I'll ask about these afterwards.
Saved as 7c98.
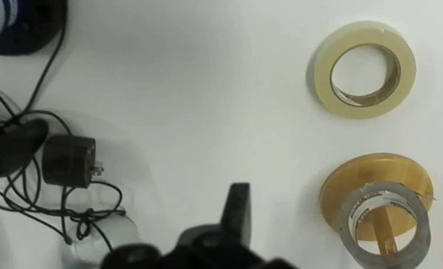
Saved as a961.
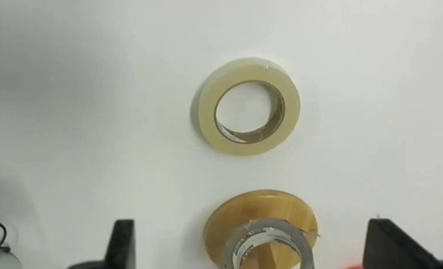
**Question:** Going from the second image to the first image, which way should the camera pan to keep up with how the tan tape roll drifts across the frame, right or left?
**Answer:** Right

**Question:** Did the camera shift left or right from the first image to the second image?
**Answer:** Right

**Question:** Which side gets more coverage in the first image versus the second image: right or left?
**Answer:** Left

